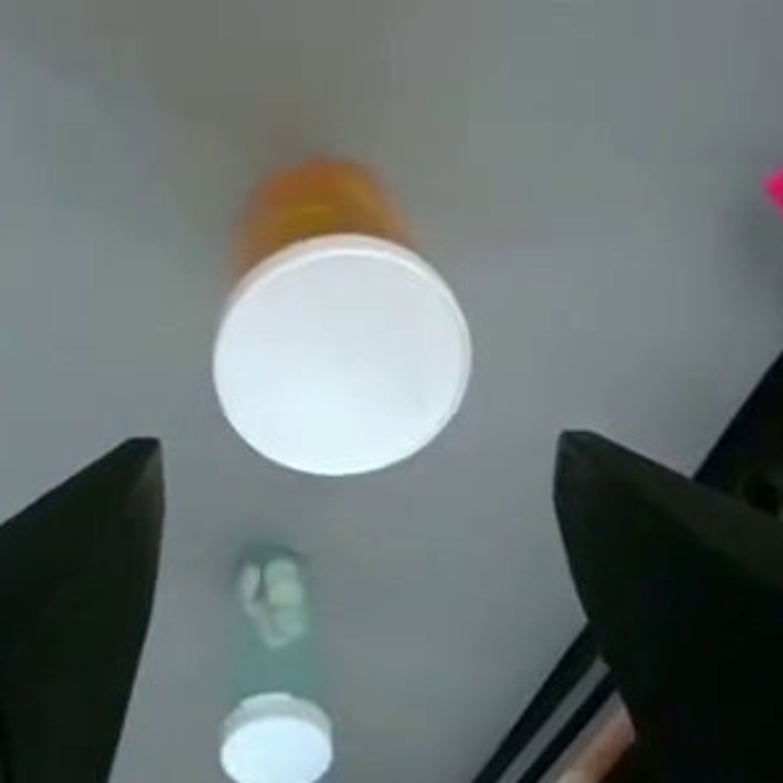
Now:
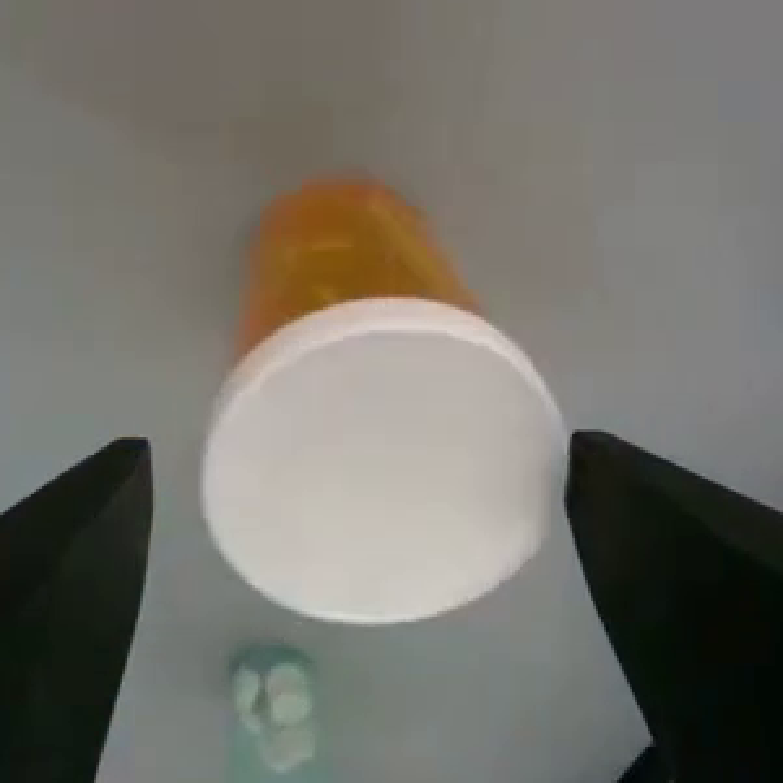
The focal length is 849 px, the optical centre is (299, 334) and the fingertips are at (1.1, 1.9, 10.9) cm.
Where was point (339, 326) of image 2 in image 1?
[307, 253]
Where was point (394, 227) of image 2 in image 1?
[359, 191]
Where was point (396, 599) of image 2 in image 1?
[356, 458]
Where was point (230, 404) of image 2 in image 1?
[230, 311]
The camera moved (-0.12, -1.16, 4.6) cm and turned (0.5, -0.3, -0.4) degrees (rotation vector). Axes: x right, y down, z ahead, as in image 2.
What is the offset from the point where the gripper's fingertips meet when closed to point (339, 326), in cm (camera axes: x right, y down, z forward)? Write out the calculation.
Same point in image 1: (307, 253)
Lens distortion: small
With the camera's turn undone = (307, 253) rotated by (-0.5, 0.3, 0.4) degrees = (312, 261)
Shift in y = 261 - 326 = -65 px
Pixels from centre = 261 - 334 = -73 px
Depth = (focal length × move down - pixels from centre × move ahead) / shift = (849 × (-1.16) - (-73) × 4.6) / (-65) = (-984.84 - (-335.8)) / (-65) = -649.04 / (-65) = 10.0 cm
Right of the camera = (x - centre x) × depth / focal length = (339 - 299) × 10.0 / 849 = 0.5 cm
Down from the camera = (y - centre y) × depth / focal length = (326 - 334) × 10.0 / 849 = -0.1 cm
Offset = (right, down, depth) - fingertips = (0.5, -0.1, 10.0) - (1.1, 1.9, 10.9) = (-0.6, -2.0, -0.9) cm
Between the fingers? no
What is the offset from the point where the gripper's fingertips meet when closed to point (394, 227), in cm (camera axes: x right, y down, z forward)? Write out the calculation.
Same point in image 1: (359, 191)
Lens distortion: small
With the camera's turn undone = (359, 191) rotated by (-0.5, 0.3, 0.4) degrees = (364, 199)
Shift in x = 364 - 394 = -30 px
Pixels from centre = 364 - 299 = 65 px
Depth = (focal length × move right - pixels from centre × move ahead) / shift = (849 × (-0.12) - 65 × 4.6) / (-30) = (-101.88 - 299) / (-30) = -400.88 / (-30) = 13.4 cm
Right of the camera = (x - centre x) × depth / focal length = (394 - 299) × 13.4 / 849 = 1.5 cm
Down from the camera = (y - centre y) × depth / focal length = (227 - 334) × 13.4 / 849 = -1.7 cm
Offset = (right, down, depth) - fingertips = (1.5, -1.7, 13.4) - (1.1, 1.9, 10.9) = (0.4, -3.6, 2.5) cm
Between the fingers? no
